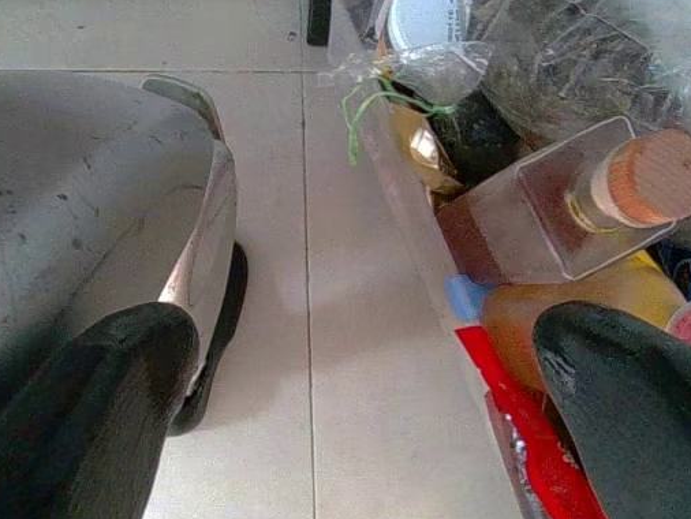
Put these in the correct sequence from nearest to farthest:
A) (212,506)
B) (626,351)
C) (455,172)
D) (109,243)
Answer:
(626,351) → (109,243) → (455,172) → (212,506)

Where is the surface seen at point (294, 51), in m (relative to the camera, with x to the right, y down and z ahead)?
(-0.057, -0.232, 0.617)

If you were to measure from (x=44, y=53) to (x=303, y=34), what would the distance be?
28.7cm

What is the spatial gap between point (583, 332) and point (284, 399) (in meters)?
0.50

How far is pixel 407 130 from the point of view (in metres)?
0.37

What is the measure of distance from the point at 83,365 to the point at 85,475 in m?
0.01

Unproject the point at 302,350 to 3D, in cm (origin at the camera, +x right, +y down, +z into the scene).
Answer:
(-4.4, 9.4, 56.2)

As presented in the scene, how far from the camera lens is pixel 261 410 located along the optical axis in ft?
1.81

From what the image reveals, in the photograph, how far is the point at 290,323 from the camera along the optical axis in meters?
0.56

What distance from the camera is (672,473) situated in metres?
0.07

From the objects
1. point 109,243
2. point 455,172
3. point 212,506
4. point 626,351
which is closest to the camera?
point 626,351

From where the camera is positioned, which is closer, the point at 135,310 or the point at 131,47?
the point at 135,310

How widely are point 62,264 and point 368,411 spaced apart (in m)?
0.49

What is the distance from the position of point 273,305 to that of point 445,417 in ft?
0.69

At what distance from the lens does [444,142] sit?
1.192ft

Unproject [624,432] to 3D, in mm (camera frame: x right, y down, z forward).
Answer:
(39, 24, 77)

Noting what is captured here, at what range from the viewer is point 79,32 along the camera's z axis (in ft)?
1.99

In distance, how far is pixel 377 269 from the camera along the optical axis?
0.58m

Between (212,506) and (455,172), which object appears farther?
(212,506)

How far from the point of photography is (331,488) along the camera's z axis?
1.791ft

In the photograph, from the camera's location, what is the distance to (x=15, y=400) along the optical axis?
66 millimetres

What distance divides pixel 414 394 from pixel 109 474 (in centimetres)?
51.7

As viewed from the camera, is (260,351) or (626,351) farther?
(260,351)
